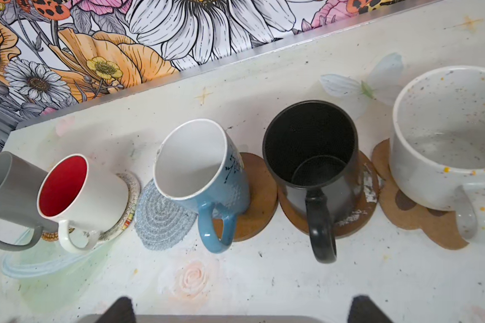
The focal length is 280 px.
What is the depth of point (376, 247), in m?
0.281
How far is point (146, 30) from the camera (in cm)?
49.2
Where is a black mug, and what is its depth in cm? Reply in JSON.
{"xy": [309, 139], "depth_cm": 30.3}
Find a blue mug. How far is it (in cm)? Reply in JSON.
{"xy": [194, 164], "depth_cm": 32.1}
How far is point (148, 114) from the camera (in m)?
0.511
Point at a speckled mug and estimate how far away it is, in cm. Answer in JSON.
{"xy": [464, 113], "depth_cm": 25.6}
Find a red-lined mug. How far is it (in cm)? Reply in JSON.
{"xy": [82, 194], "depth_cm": 35.0}
